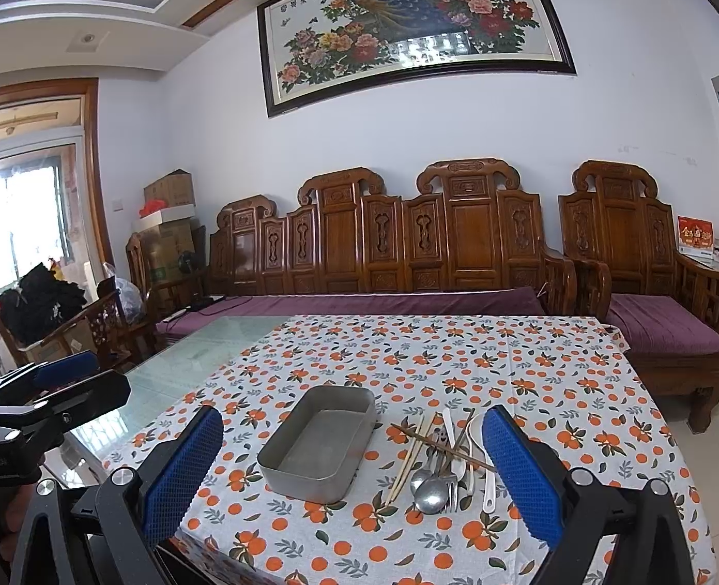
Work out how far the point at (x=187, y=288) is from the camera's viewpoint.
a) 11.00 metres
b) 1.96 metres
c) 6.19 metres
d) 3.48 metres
b)
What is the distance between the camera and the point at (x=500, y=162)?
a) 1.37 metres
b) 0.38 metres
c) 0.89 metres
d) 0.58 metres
a)
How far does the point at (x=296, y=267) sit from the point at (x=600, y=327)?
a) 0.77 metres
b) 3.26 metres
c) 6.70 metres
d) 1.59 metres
d)
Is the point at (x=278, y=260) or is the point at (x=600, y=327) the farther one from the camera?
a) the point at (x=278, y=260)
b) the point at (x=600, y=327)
a)
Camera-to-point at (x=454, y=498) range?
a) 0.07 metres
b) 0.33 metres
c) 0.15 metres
b)
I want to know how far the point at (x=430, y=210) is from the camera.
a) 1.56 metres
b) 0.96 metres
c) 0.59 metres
a)
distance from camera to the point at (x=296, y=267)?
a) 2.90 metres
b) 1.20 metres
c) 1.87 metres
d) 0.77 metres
c)
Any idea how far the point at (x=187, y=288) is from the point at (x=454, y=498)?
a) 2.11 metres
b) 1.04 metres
a)
